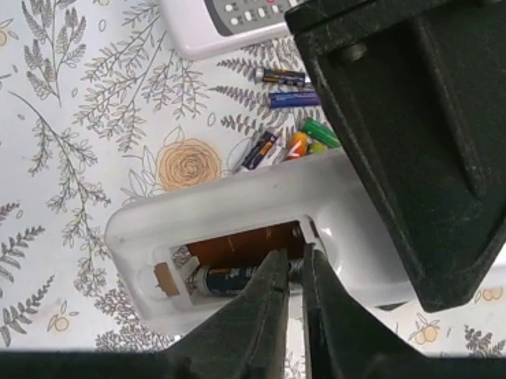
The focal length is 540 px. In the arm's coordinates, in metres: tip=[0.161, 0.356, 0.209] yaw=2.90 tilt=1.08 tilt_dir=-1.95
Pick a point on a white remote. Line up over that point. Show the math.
White remote: at (224, 8)
Going straight down, the gripper lands at: (283, 264)
Offset right in the image ≈ -0.005 m
Offset up in the image ≈ 0.169 m
Image right, in the arm's axes = (cos(yaw), sin(yaw)) = (cos(2.90), sin(2.90)) = (-0.971, 0.239)
Image up, in the arm's axes = (-sin(yaw), cos(yaw)) = (-0.239, -0.971)
Move = offset right × image right + offset up × image up = -0.005 × (-0.971, 0.239) + 0.169 × (-0.239, -0.971) = (-0.036, -0.165) m
New position = tip + move = (0.161, 0.356) + (-0.036, -0.165) = (0.125, 0.191) m
Length of the move = √((-0.036)² + (-0.165)²) = 0.169 m
Lined up before the move (within 0.02 m)? 0.169 ≥ 0.02, so no
